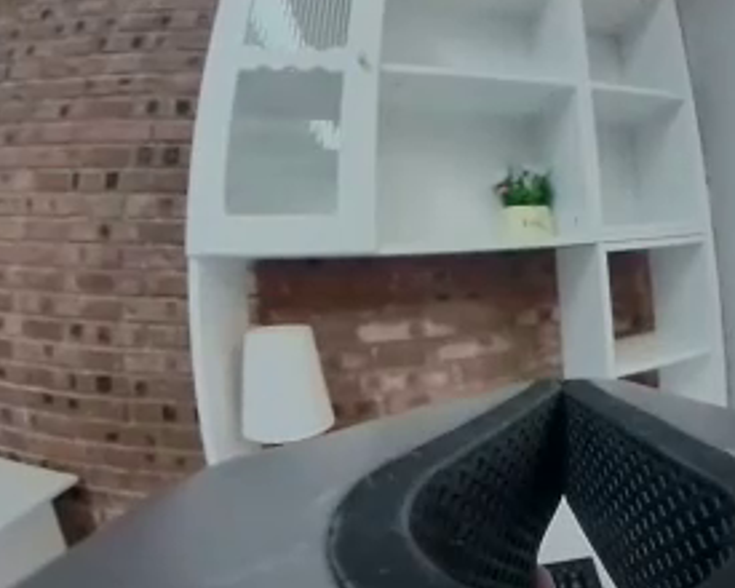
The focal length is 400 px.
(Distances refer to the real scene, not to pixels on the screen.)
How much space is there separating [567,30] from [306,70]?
54.1 centimetres

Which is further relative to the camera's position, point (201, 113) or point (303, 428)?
point (303, 428)

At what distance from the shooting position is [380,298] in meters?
1.00

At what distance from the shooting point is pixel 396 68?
2.157 feet

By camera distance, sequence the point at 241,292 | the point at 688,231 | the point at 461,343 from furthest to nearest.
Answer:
1. the point at 461,343
2. the point at 241,292
3. the point at 688,231

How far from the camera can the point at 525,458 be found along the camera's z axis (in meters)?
0.09

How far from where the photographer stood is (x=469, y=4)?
82.5cm

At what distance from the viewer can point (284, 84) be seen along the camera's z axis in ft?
2.17

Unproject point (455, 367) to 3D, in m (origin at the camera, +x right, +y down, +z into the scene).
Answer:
(0.204, 0.183, 1.000)

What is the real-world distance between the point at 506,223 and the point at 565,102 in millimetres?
295

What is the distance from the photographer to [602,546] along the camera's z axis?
0.09 m

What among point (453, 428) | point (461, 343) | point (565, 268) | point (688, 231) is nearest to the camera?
point (453, 428)

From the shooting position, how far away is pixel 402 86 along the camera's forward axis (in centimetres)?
72.5

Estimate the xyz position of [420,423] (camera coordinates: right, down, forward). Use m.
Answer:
(0.011, 0.030, 0.097)

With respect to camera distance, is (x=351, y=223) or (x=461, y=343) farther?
(x=461, y=343)

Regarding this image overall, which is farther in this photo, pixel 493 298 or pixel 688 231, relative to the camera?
pixel 493 298

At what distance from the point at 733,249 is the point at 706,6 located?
0.85 meters

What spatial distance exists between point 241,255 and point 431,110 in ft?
1.62

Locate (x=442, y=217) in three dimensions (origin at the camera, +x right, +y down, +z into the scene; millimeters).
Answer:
(163, -170, 911)

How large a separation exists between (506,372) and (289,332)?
534 millimetres

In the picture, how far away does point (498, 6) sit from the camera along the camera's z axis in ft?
2.67

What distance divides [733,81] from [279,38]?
1237 mm

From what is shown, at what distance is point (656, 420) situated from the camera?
75 millimetres
